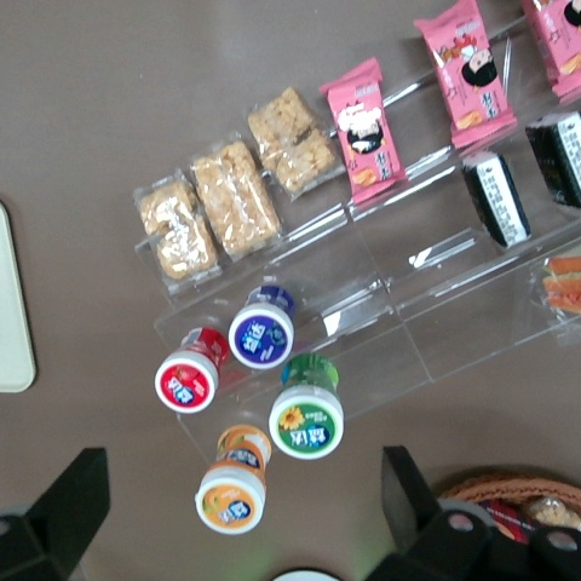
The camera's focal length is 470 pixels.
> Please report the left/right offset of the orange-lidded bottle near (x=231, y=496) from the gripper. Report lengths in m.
Left 0.029m
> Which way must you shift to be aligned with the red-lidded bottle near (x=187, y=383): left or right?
Left
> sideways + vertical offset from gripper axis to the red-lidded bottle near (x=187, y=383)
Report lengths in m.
Left 0.073m / down 0.061m
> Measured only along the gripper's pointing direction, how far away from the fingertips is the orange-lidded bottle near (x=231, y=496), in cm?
19.7cm
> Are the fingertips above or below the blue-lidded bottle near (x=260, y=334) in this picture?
Below
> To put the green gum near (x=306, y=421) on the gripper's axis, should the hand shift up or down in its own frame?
Down
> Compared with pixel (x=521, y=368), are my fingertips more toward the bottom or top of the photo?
Bottom
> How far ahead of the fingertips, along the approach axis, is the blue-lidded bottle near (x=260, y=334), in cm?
24.0cm
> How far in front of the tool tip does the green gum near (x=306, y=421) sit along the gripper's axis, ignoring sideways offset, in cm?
18.3cm
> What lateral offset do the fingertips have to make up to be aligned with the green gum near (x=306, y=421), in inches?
Right 1.2in
